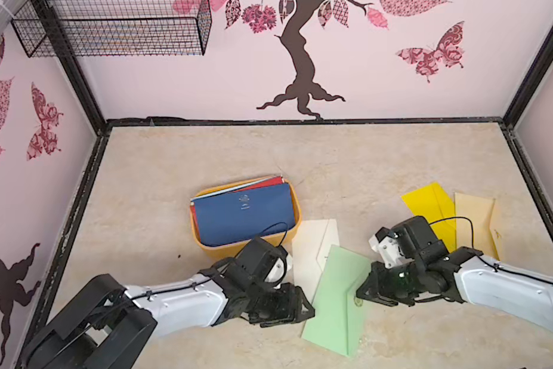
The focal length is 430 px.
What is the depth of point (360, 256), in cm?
97.2
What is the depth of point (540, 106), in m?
1.161
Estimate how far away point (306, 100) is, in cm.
124.2
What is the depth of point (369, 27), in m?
1.072
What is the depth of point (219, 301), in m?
0.626
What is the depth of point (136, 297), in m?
0.501
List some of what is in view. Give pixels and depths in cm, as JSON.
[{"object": "black wire basket", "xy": [47, 25], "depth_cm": 100.0}]
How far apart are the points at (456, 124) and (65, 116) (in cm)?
106.0
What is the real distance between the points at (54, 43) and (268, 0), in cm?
51.9
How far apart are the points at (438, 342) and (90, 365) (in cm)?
66.7
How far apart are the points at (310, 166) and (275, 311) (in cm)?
45.1
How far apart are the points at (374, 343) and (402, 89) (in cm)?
68.5
